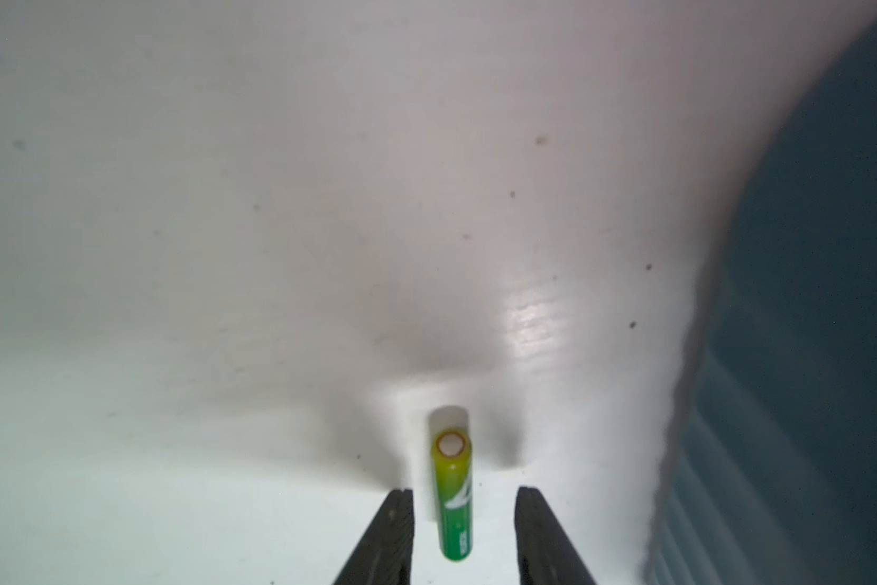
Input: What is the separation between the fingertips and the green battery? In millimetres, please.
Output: 19 mm.
